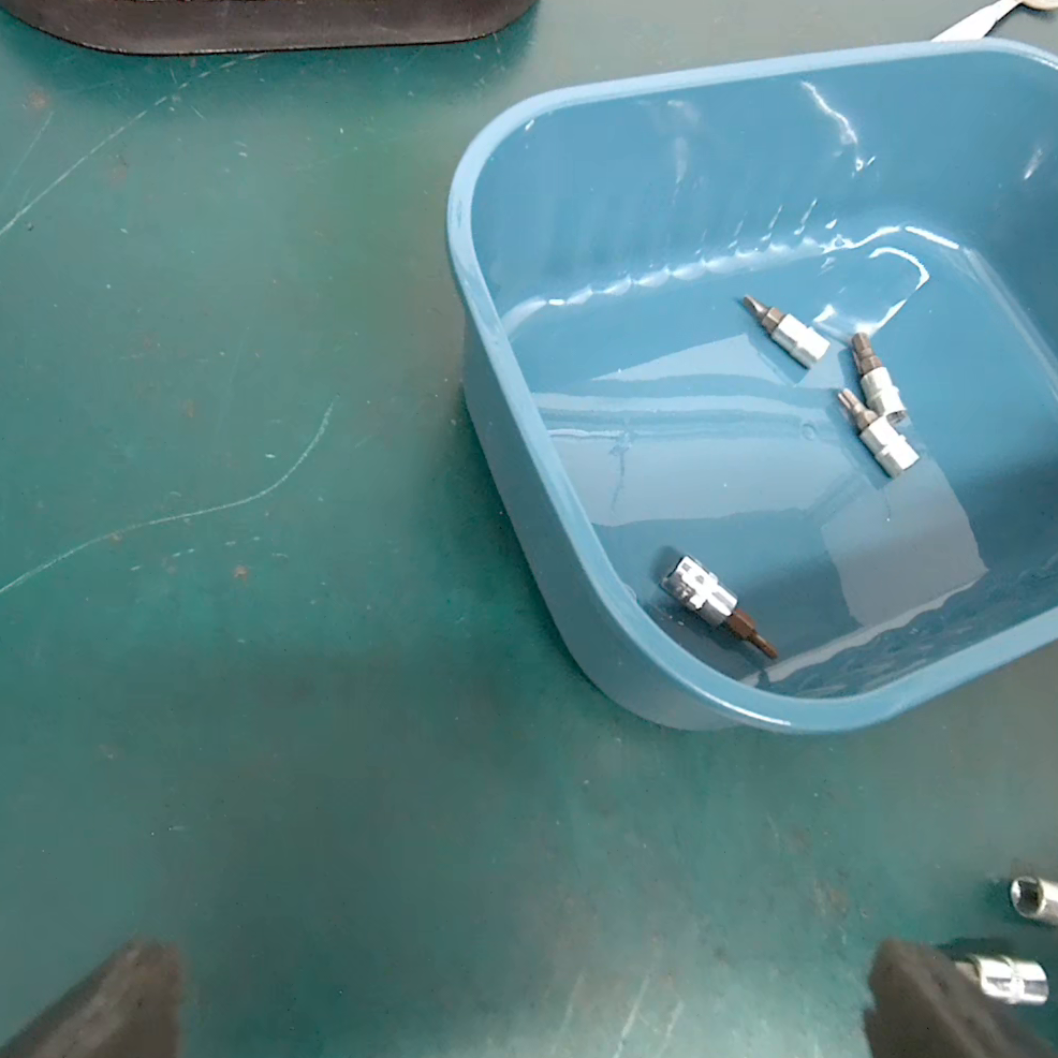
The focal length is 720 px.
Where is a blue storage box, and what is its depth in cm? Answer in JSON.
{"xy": [928, 192], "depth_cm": 26.8}
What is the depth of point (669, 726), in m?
0.20
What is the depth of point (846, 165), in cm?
24.6
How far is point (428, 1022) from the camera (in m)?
0.16
